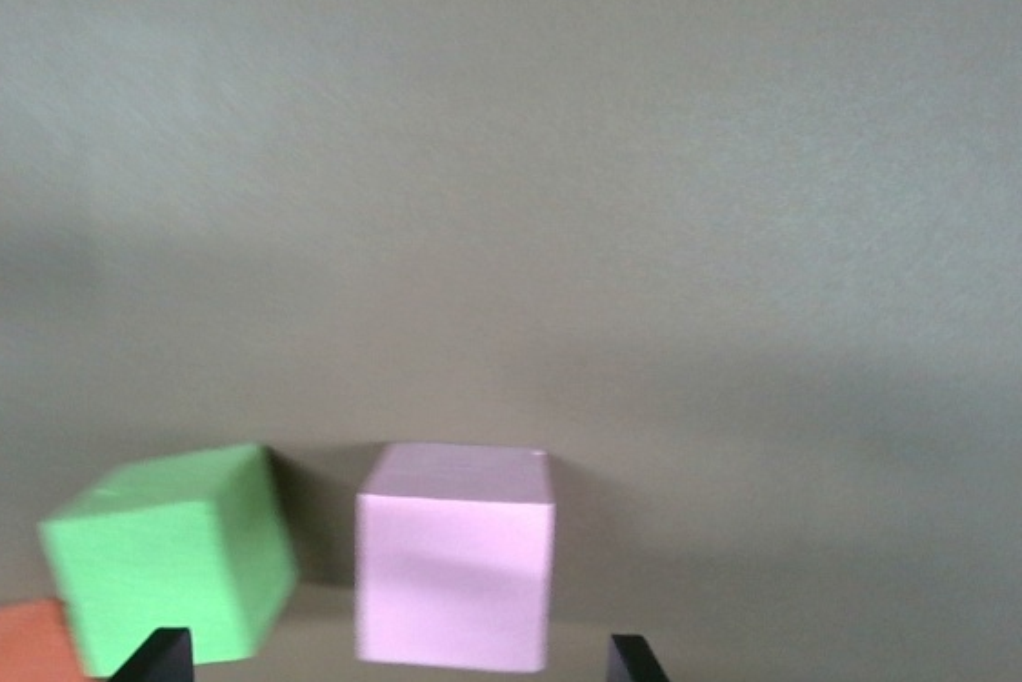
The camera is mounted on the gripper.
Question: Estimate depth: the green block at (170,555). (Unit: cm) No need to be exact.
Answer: 24 cm.

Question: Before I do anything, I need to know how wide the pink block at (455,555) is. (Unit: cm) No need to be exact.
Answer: I'd put it at 6 cm.

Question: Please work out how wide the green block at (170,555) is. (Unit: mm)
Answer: 85 mm

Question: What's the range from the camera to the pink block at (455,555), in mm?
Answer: I'd estimate 223 mm.

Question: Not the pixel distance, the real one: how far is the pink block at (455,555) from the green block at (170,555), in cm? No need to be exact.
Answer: About 10 cm, straight-line.

